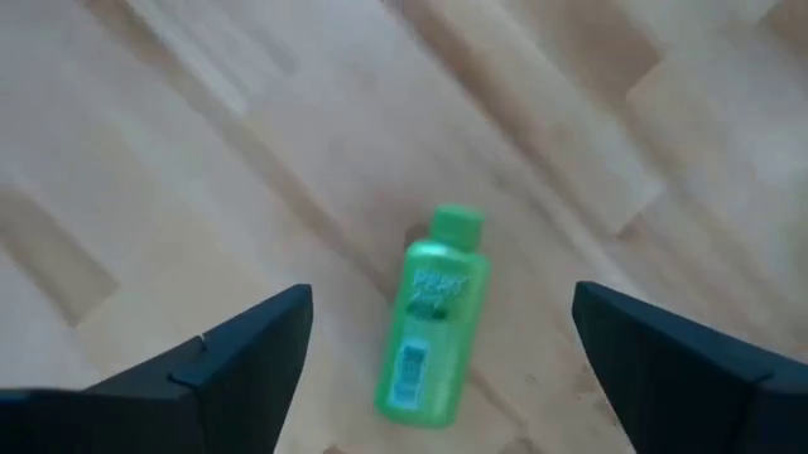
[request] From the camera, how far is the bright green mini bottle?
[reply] approximately 0.169m
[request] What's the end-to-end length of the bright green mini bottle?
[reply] approximately 0.096m
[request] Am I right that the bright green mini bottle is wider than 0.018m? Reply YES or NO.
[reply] YES
